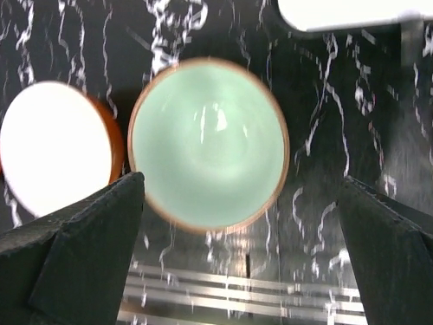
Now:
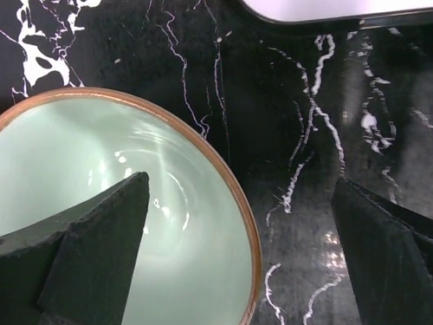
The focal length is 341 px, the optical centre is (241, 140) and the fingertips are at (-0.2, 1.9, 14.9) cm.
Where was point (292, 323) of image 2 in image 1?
[309, 234]
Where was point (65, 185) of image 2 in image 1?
[178, 123]
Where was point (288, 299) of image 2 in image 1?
[307, 215]
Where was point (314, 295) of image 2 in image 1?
[324, 213]
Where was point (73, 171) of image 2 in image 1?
[183, 115]
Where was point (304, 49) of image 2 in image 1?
[320, 49]
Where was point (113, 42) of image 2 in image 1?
[208, 49]
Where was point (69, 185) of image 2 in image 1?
[180, 123]
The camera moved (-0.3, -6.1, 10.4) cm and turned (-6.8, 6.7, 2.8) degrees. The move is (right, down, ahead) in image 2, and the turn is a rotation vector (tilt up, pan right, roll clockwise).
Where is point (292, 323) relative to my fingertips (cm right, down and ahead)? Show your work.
In image 1: (309, 234)
Lens distortion: small
Without the rotation = (309, 234) rotated by (6.8, -6.7, -2.8) degrees = (270, 188)
Disparity in y = 188 - 323 = -135 px
Pixels from centre = 188 - 140 = 48 px
Depth = (focal length × move down - pixels from centre × move ahead) / disparity = (341 × (-6.1) - 48 × 10.4) / (-135) = (-2080.1 - 499.2) / (-135) = -2579.3 / (-135) = 19.1 cm
Right of the camera ≈ 2.9 cm
Down from the camera ≈ 10.4 cm
From the fingertips = (right, down, depth) - fingertips = (2.9, 10.4, 19.1) - (-0.2, 1.9, 14.9) = (3.1, 8.5, 4.2) cm
Between the fingers? no
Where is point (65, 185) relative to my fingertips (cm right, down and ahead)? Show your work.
In image 1: (178, 123)
Lens distortion: small
Without the rotation = (178, 123) rotated by (6.8, -6.7, -2.8) degrees = (133, 85)
Disparity in y = 85 - 185 = -100 px
Pixels from centre = 85 - 140 = -55 px
Depth = (focal length × move down - pixels from centre × move ahead) / disparity = (341 × (-6.1) - (-55) × 10.4) / (-100) = (-2080.1 - (-572)) / (-100) = -1508.1 / (-100) = 15.1 cm
Right of the camera = (x - centre x) × depth / focal length = (65 - 241) × 15.1 / 341 = -7.8 cm
Down from the camera = (y - centre y) × depth / focal length = (185 - 140) × 15.1 / 341 = 2.0 cm
From the fingertips = (right, down, depth) - fingertips = (-7.8, 2.0, 15.1) - (-0.2, 1.9, 14.9) = (-7.6, 0.1, 0.2) cm
Between the fingers? no
